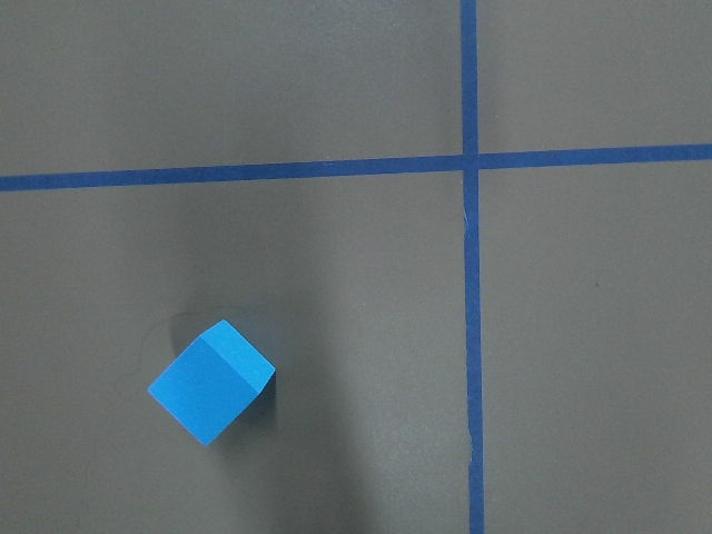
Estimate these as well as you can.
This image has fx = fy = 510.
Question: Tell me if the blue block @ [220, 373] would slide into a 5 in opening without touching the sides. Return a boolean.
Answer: True

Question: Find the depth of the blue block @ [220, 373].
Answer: About 0.304 m

